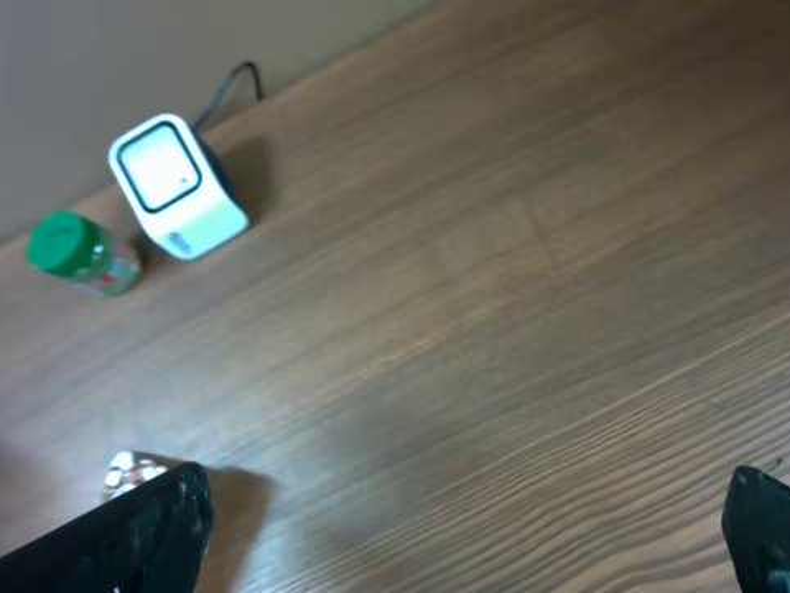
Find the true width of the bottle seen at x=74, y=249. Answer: Around 2.5 inches across.
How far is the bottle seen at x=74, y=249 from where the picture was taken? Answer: Estimated at 20.3 inches.
